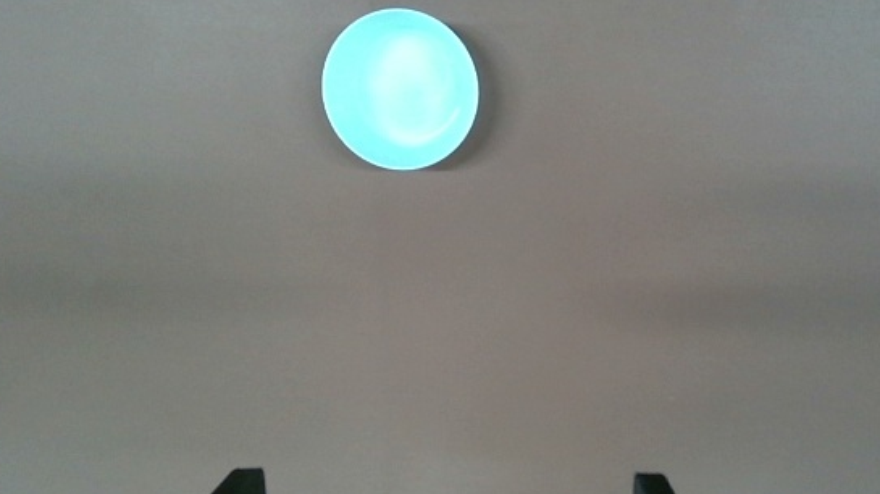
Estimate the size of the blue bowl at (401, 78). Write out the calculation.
Real size ≈ 12.1 cm
Opposite edges: (399, 8), (399, 168)
Apparent size = 168 - 8 = 160 px
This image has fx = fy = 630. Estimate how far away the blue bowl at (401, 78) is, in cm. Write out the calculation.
Depth = focal length × real size / apparent size = 630 × 12.1 / 160 = 47.6 cm
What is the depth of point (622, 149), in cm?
52.3
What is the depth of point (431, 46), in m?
0.50
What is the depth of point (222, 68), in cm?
51.8
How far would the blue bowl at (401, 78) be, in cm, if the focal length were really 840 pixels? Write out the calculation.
Depth = focal length × real size / apparent size = 840 × 12.1 / 160 = 63.5 cm
